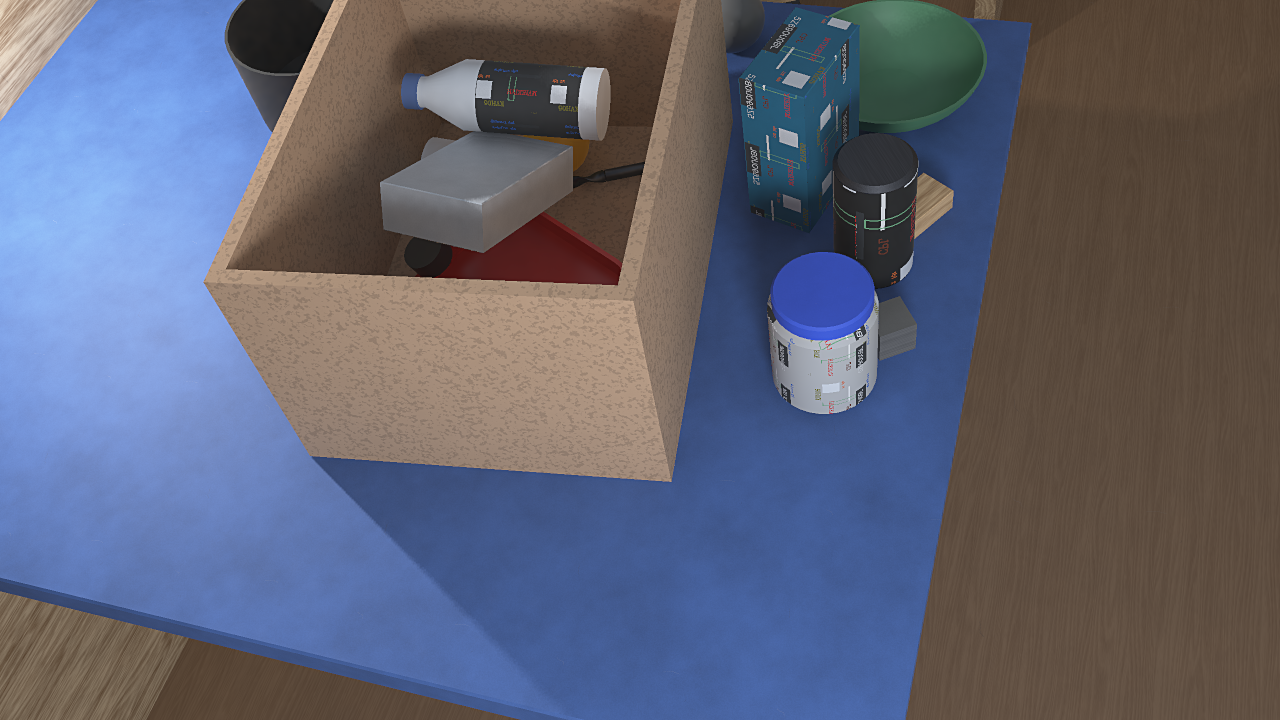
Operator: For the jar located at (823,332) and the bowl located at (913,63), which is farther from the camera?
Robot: I'd go with the bowl.
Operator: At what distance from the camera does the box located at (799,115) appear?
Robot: Roughly 102.7 centimetres from the viewpoint.
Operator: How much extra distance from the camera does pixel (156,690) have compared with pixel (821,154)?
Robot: About 71.7 centimetres further away.
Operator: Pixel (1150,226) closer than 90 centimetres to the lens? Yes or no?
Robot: no
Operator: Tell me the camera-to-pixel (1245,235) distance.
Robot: Approximately 204.7 centimetres.
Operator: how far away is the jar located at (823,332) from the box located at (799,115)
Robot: I get 19.7 centimetres.
